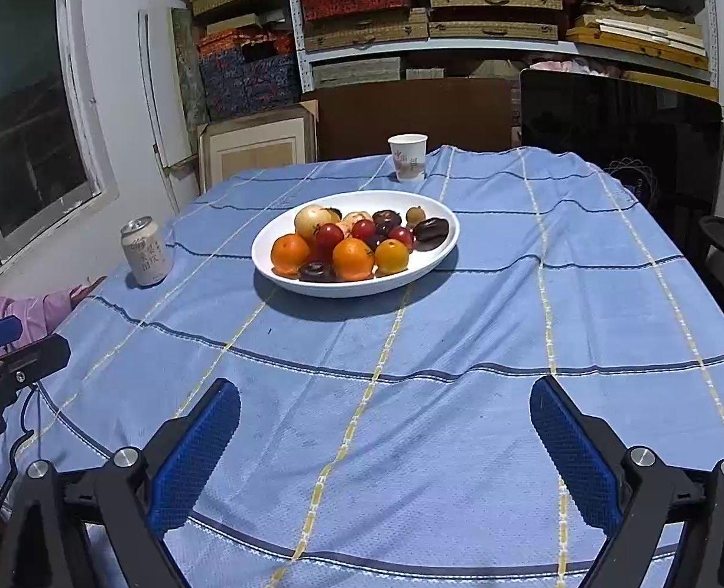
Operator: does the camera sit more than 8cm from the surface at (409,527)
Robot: Yes.
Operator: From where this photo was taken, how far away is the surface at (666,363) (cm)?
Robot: Roughly 23.5cm from the viewpoint.
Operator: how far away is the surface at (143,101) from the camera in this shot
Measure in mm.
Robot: 1264mm from the camera.
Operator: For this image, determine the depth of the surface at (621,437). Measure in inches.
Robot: 7.9in, roughly.
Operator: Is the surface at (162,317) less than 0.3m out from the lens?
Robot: No.
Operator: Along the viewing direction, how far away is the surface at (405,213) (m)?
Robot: That's 0.490m.
